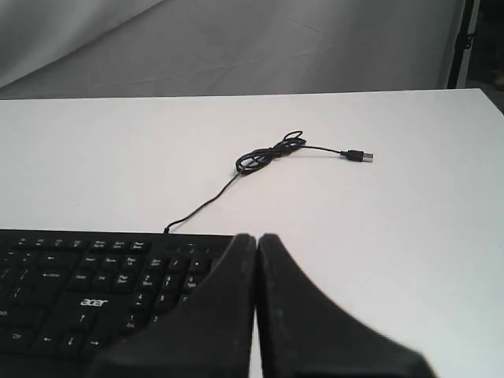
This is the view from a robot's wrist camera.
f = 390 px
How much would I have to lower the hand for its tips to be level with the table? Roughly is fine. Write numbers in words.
Nineteen centimetres

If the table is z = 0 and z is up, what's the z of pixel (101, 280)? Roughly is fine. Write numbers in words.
Two centimetres

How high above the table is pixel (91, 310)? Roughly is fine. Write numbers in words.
Two centimetres

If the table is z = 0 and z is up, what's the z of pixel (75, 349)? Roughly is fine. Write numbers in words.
Two centimetres

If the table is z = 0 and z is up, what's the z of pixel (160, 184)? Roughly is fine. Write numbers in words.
Zero centimetres

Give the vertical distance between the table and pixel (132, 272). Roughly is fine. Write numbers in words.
Two centimetres

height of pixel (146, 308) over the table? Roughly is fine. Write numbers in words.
Two centimetres

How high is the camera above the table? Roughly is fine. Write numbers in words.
Twenty-nine centimetres

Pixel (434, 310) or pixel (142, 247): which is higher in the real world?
Pixel (142, 247)

